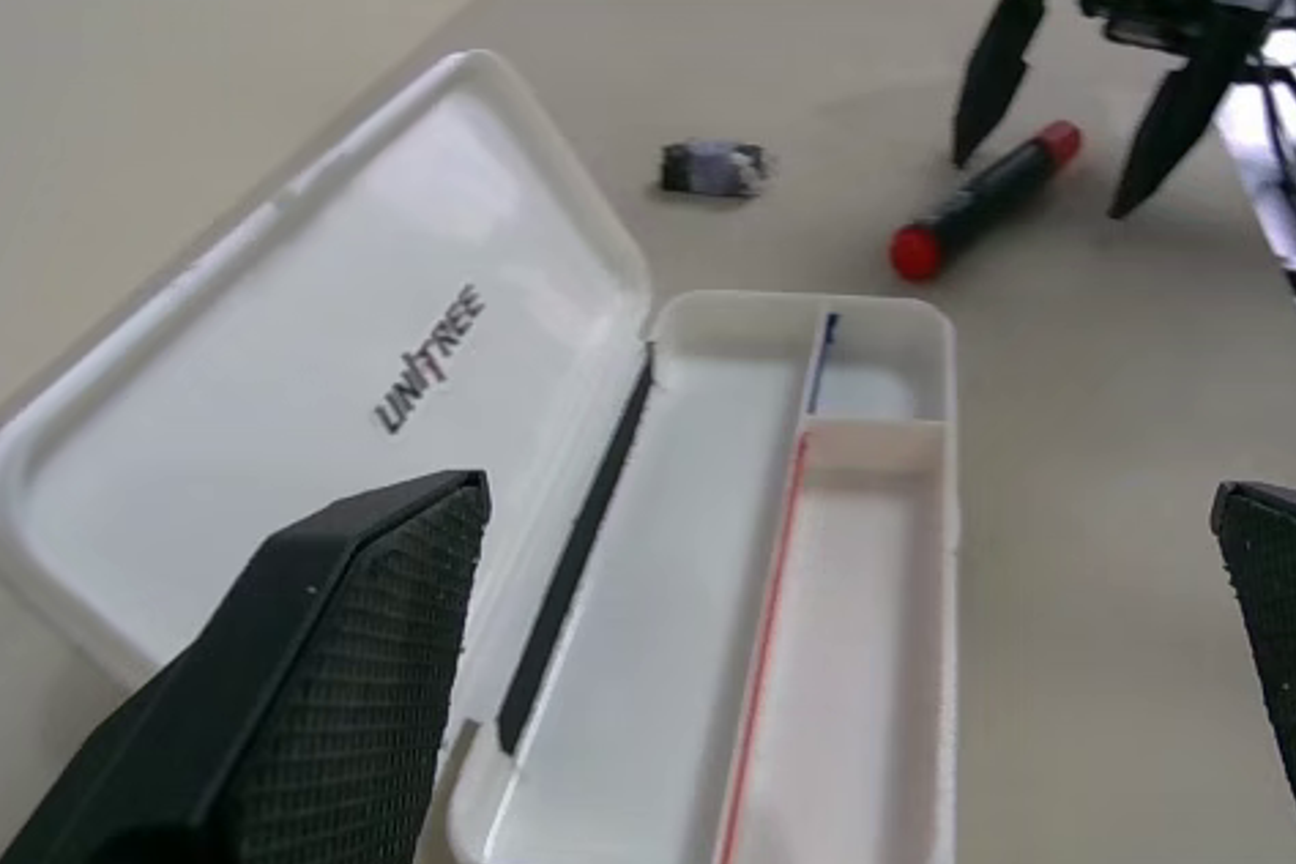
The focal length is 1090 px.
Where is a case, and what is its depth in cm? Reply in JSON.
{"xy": [706, 704], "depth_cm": 21.6}
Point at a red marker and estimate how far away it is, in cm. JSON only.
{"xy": [925, 244], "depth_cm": 34.1}
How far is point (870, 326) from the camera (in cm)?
31.1
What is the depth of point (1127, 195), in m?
0.363
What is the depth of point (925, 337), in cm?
30.8
